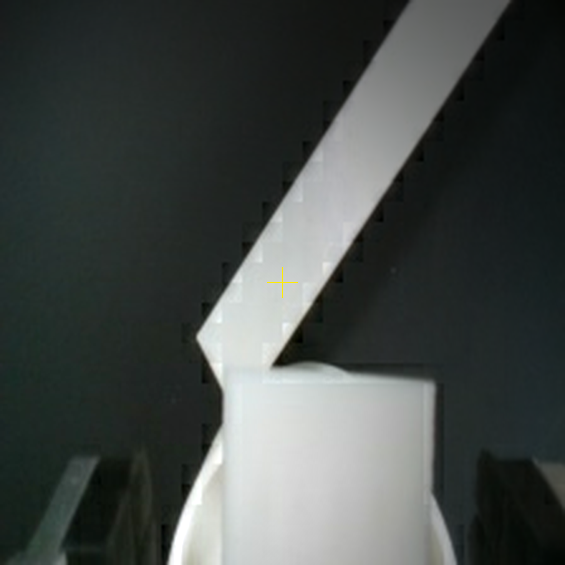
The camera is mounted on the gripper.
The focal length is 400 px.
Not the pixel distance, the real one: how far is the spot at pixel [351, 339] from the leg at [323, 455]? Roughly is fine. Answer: ~9 centimeters
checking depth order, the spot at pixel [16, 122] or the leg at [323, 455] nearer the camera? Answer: the leg at [323, 455]
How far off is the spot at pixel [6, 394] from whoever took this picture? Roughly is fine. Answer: ~16 centimeters
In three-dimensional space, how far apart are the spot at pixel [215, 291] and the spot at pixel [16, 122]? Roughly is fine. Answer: ~9 centimeters
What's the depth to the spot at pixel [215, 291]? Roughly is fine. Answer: ~16 centimeters
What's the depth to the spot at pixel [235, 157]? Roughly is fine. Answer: ~16 centimeters
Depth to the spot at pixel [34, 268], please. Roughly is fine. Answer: ~16 centimeters
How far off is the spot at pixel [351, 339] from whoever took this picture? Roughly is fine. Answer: ~16 centimeters
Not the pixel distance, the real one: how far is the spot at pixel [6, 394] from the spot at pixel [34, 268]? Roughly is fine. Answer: ~3 centimeters
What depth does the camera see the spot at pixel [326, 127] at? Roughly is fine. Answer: ~16 centimeters
